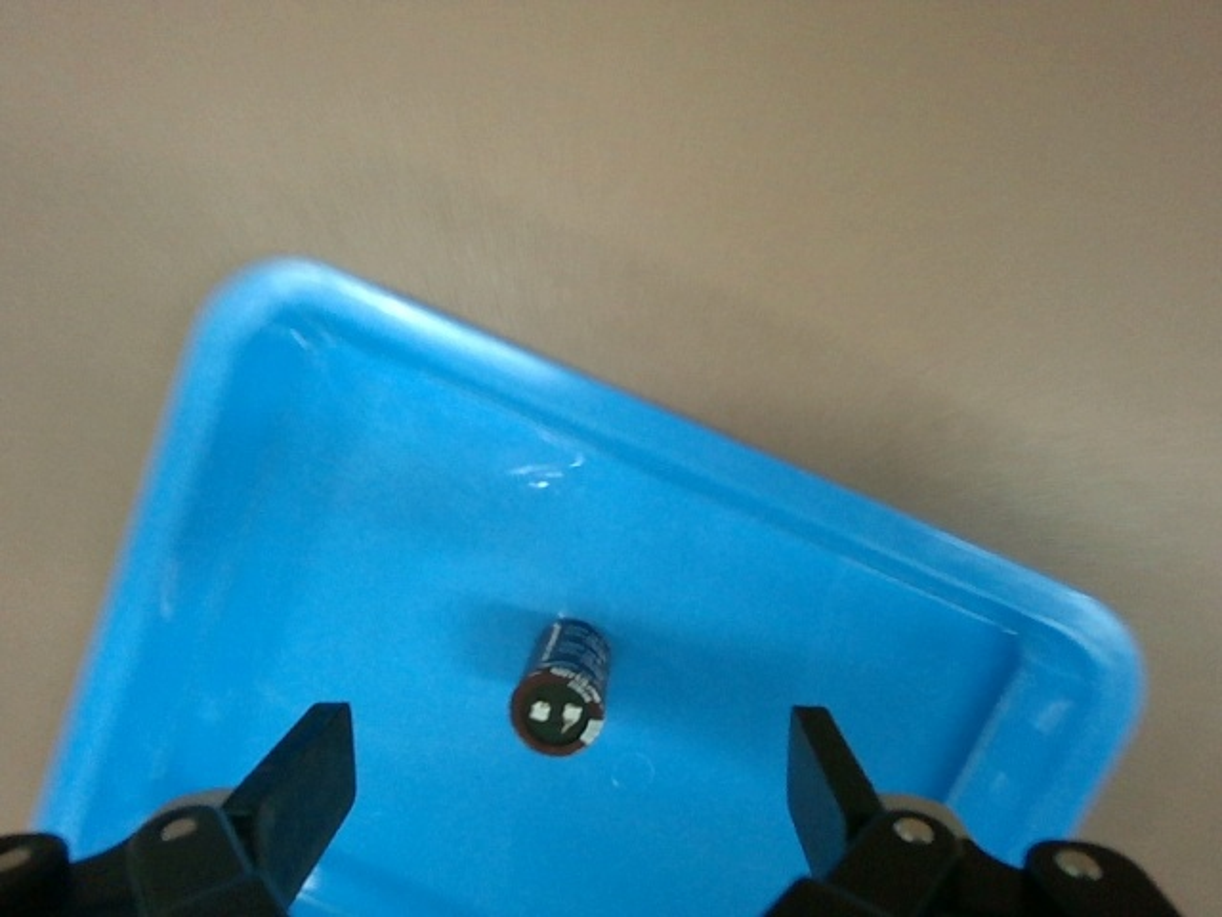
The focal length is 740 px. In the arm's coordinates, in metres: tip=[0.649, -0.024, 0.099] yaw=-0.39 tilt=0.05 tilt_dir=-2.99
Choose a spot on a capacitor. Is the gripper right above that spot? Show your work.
Capacitor: pixel (558, 705)
Where the gripper would land: (601, 602)
Offset right in the picture ≈ -0.011 m
Offset up in the picture ≈ -0.018 m
Picture right, in the arm's axes = (cos(yaw), sin(yaw)) = (cos(-0.39), sin(-0.39)) = (0.925, -0.380)
Picture up, in the arm's axes = (-sin(yaw), cos(yaw)) = (0.380, 0.925)
Move = offset right × picture right + offset up × picture up = -0.011 × (0.925, -0.380) + (-0.018) × (0.380, 0.925) = (-0.017, -0.012) m
New position = tip + move = (0.649, -0.024) + (-0.017, -0.012) = (0.632, -0.036) m
Distance to move = √((-0.017)² + (-0.012)²) = 0.021 m
Lined up (within 0.02 m)? 0.021 ≥ 0.02, so no
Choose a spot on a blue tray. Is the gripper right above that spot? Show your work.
Blue tray: pixel (384, 491)
Where the gripper would land: (601, 602)
Offset right in the picture ≈ -0.078 m
Offset up in the picture ≈ 0.043 m
Picture right, in the arm's axes = (cos(yaw), sin(yaw)) = (cos(-0.39), sin(-0.39)) = (0.925, -0.380)
Picture up, in the arm's axes = (-sin(yaw), cos(yaw)) = (0.380, 0.925)
Move = offset right × picture right + offset up × picture up = -0.078 × (0.925, -0.380) + 0.043 × (0.380, 0.925) = (-0.056, 0.069) m
New position = tip + move = (0.649, -0.024) + (-0.056, 0.069) = (0.593, 0.045) m
Distance to move = √((-0.056)² + 0.069²) = 0.089 m
Lined up (within 0.02 m)? 0.089 ≥ 0.02, so no
